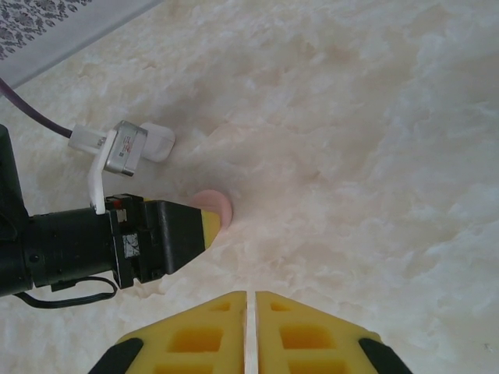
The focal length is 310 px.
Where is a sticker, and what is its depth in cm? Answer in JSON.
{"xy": [128, 248], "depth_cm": 22.6}
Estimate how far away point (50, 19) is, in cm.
53.4
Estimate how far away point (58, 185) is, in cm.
47.6
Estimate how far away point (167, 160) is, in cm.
38.5
